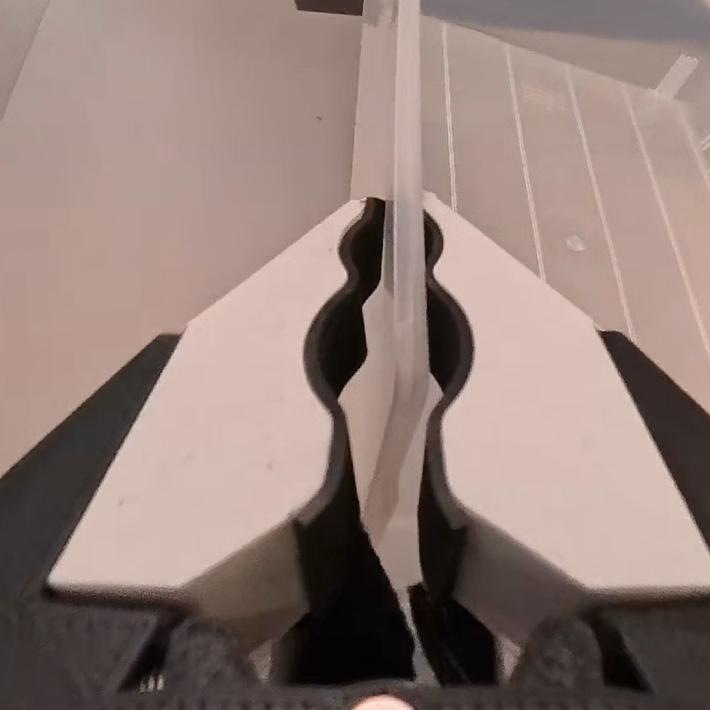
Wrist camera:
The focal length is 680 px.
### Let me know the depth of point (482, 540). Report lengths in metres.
It's 0.070 metres away.

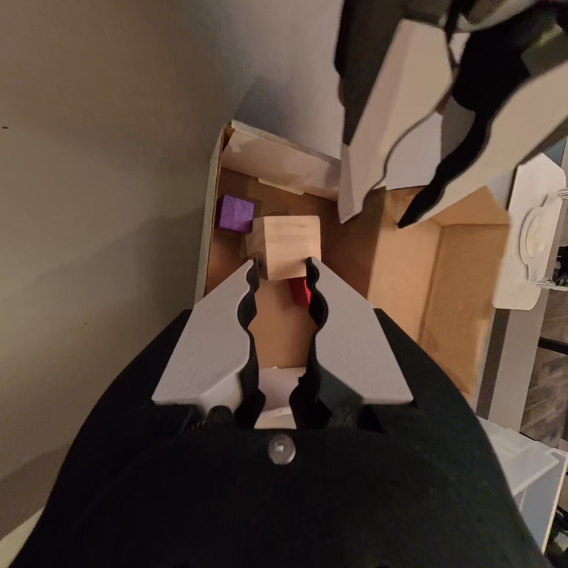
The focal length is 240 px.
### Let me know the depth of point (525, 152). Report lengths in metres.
It's 0.100 metres away.

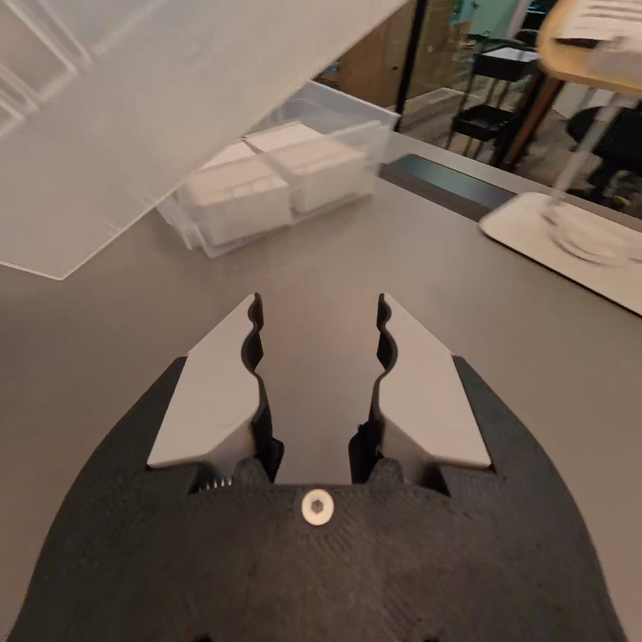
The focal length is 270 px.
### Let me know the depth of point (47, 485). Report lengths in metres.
It's 0.184 metres away.

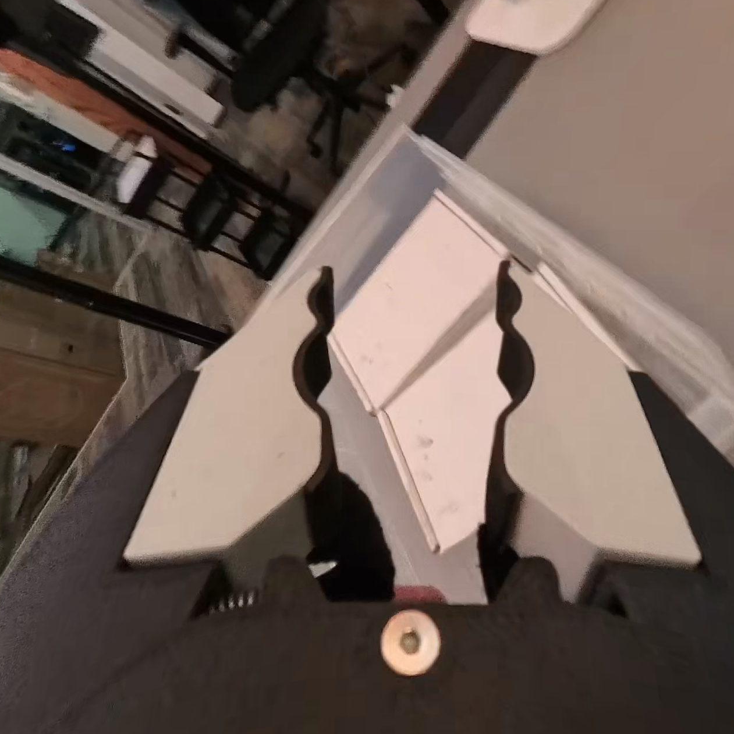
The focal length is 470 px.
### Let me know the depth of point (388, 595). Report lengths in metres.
It's 0.310 metres away.

